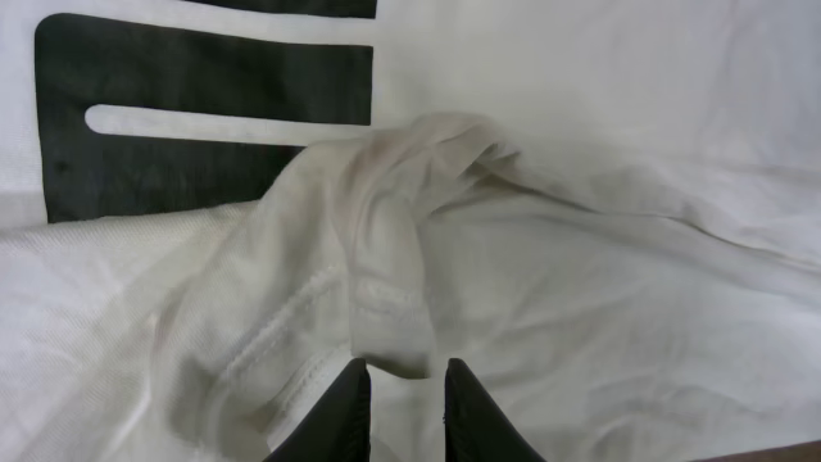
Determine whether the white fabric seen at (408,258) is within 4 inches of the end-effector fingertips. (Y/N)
Y.

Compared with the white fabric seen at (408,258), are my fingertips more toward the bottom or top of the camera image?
Bottom.

